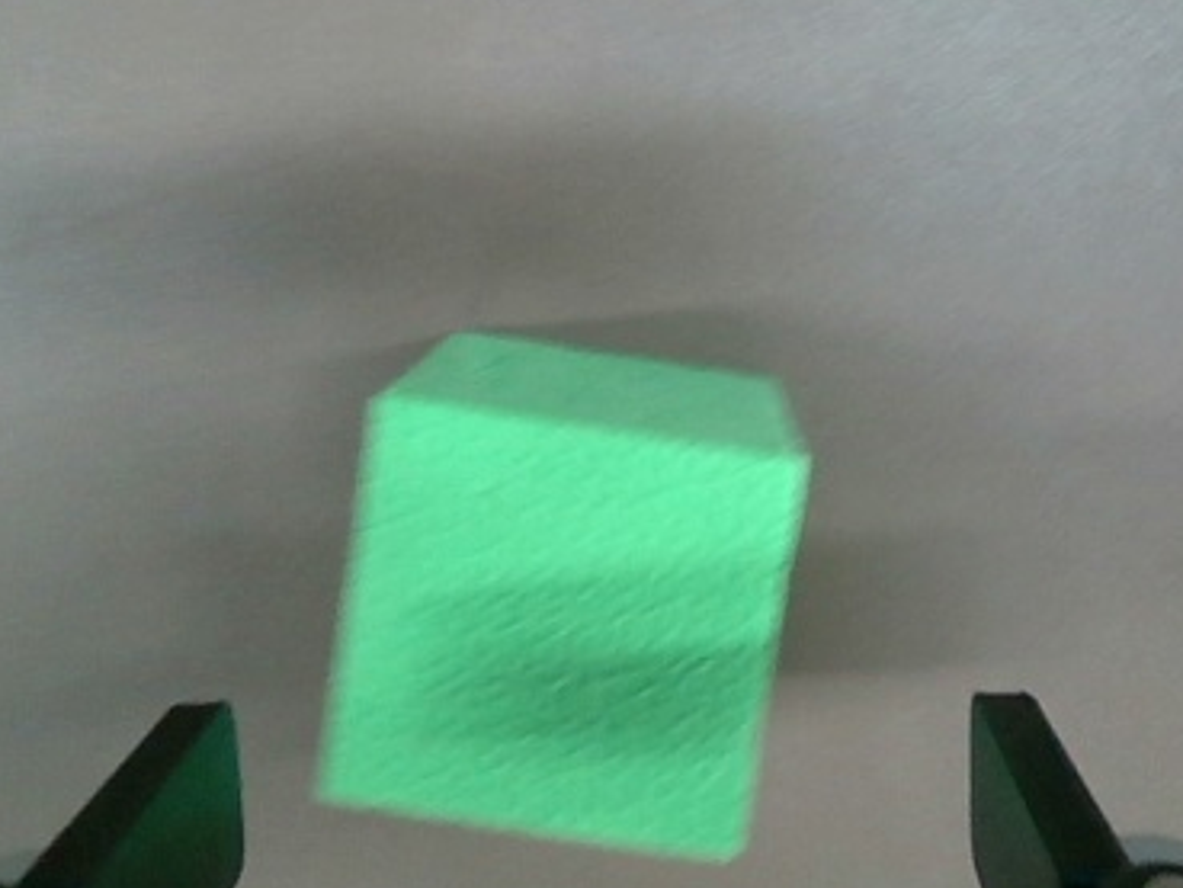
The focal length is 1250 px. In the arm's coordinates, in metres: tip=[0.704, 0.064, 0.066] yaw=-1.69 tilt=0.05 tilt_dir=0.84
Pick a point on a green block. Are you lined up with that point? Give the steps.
Green block: pixel (575, 536)
Spot straight below the gripper: (613, 684)
Offset right in the picture ≈ -0.005 m
Offset up in the picture ≈ 0.022 m
Picture right, in the arm's axes = (cos(yaw), sin(yaw)) = (cos(-1.69), sin(-1.69)) = (-0.119, -0.993)
Picture up, in the arm's axes = (-sin(yaw), cos(yaw)) = (0.993, -0.119)
Move = offset right × picture right + offset up × picture up = -0.005 × (-0.119, -0.993) + 0.022 × (0.993, -0.119) = (0.022, 0.002) m
New position = tip + move = (0.704, 0.064) + (0.022, 0.002) = (0.726, 0.066) m
Length of the move = √(0.022² + 0.002²) = 0.022 m
Lined up (within 0.02 m)? 0.022 ≥ 0.02, so no
